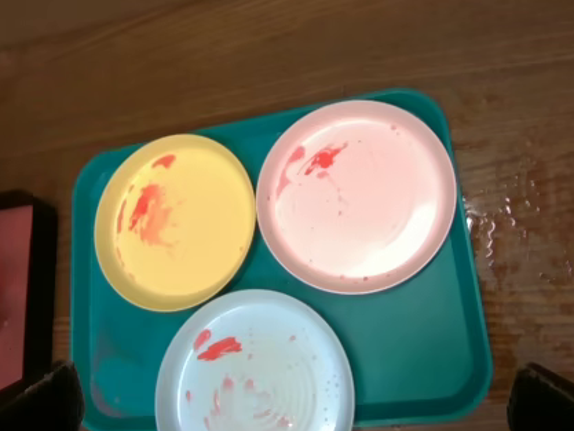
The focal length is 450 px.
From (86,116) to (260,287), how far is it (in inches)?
12.43

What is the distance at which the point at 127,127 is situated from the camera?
53.3 centimetres

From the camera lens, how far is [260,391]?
407 mm

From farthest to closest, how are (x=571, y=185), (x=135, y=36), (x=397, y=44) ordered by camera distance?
(x=135, y=36) > (x=397, y=44) > (x=571, y=185)

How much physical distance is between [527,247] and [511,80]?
15.9 centimetres

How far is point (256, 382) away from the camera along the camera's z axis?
41.0cm

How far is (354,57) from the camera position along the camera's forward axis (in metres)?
0.47

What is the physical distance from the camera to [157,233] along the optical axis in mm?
481

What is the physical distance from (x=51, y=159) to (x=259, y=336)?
350 mm

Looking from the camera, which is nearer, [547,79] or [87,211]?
[547,79]

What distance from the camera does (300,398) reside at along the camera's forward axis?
395 millimetres

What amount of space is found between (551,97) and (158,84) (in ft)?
1.37

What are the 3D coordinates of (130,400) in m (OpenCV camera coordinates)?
(-0.160, 0.189, 0.454)

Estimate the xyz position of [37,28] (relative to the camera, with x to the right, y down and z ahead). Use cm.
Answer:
(-34.0, -25.5, 61.3)

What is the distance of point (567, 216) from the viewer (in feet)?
1.24

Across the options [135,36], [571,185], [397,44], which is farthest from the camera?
[135,36]

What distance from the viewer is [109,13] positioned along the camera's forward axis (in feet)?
1.91

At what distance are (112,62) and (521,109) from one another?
470 mm

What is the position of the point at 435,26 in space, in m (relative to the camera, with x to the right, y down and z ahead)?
(0.151, -0.191, 0.451)

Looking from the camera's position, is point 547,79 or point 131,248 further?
point 131,248

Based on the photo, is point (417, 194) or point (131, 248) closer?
point (417, 194)

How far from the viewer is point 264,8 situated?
0.51 m

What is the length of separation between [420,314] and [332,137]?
0.19 m
